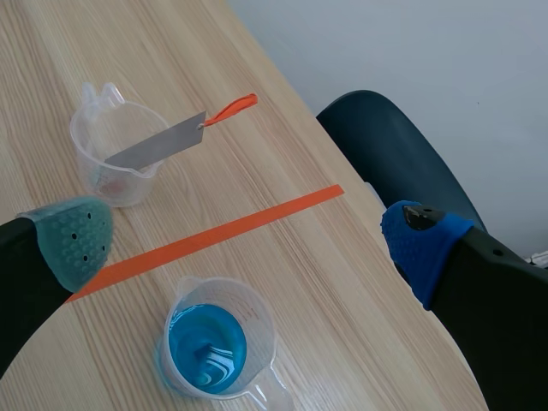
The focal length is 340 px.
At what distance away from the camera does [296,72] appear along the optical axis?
1.144 metres

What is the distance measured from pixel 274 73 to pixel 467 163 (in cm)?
101.5

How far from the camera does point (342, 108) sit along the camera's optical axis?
0.698 m

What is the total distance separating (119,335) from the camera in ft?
1.020

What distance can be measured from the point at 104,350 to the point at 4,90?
1.065ft

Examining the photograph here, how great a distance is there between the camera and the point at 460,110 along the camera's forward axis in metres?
1.171

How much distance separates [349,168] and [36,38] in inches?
20.25

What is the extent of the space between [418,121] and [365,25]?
40.9 centimetres

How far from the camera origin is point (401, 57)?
1.067 m

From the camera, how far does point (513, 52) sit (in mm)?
1007

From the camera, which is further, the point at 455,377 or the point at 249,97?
the point at 455,377

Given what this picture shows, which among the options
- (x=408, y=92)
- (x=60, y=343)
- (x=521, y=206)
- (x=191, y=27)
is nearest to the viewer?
(x=60, y=343)

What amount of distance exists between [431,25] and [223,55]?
712 mm

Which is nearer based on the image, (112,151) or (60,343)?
(60,343)

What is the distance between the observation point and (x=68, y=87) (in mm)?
431

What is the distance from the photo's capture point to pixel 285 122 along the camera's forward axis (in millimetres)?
601

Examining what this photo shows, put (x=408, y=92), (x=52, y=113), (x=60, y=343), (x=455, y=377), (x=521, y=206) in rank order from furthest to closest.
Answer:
(x=521, y=206)
(x=408, y=92)
(x=455, y=377)
(x=52, y=113)
(x=60, y=343)

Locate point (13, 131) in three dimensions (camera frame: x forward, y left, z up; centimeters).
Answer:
(36.6, 29.5, 8.0)

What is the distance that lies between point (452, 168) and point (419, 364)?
111.2cm

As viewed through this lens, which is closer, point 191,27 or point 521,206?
point 191,27

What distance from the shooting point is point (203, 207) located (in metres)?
0.428

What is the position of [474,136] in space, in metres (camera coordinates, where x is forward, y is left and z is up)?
(1.238, -0.729, 0.251)

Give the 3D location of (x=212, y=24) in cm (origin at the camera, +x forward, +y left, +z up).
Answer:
(66.4, 13.3, 35.9)
